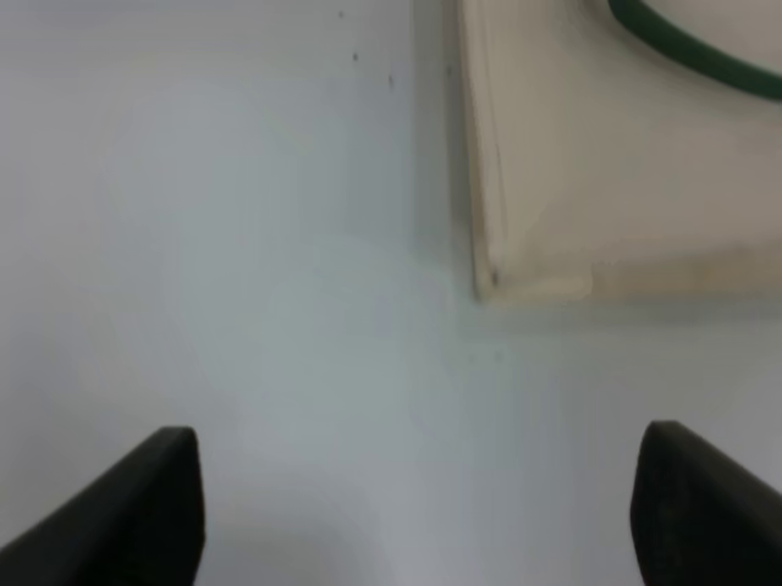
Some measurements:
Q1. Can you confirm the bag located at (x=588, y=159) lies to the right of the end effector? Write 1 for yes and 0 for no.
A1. 1

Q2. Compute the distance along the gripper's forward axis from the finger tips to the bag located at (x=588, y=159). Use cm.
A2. 25.2 cm

